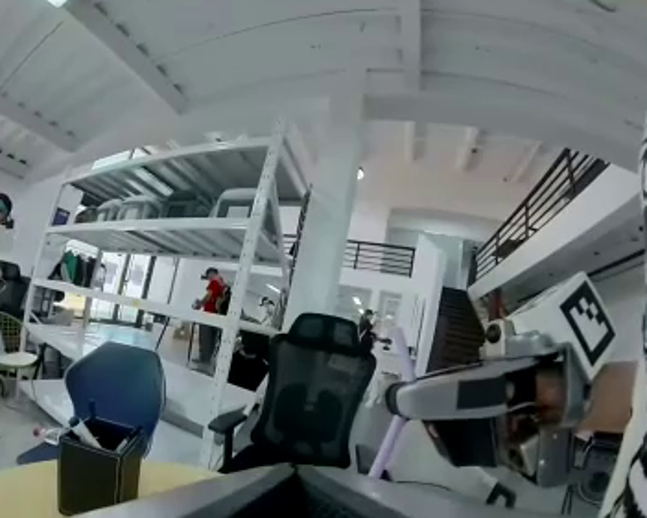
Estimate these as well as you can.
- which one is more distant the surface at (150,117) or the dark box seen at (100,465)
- The surface at (150,117).
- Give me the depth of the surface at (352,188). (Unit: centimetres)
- 178.7 cm.
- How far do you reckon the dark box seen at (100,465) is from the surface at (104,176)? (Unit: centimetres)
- 217.2 cm.
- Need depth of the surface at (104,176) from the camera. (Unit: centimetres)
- 169.6 cm.
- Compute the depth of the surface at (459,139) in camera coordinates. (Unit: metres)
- 6.659 m.
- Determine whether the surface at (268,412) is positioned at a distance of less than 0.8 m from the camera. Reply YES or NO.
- NO.
